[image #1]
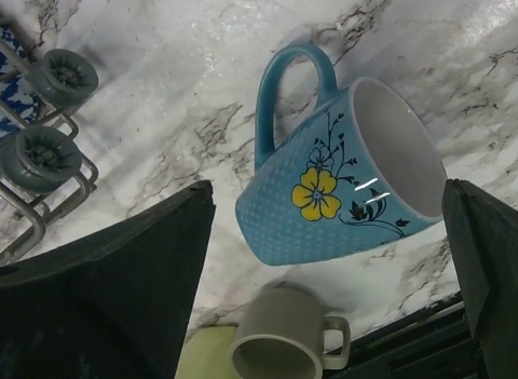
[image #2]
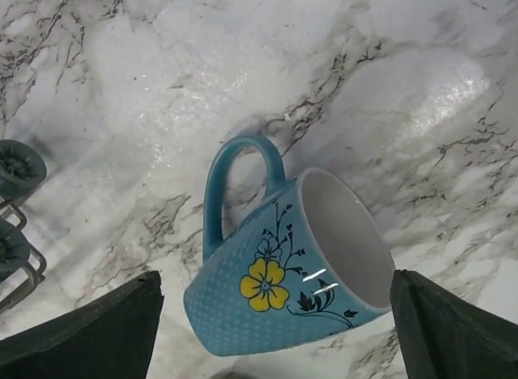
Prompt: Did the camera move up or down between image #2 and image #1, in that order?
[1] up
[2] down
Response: 2

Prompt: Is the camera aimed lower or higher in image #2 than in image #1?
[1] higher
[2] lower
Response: 1

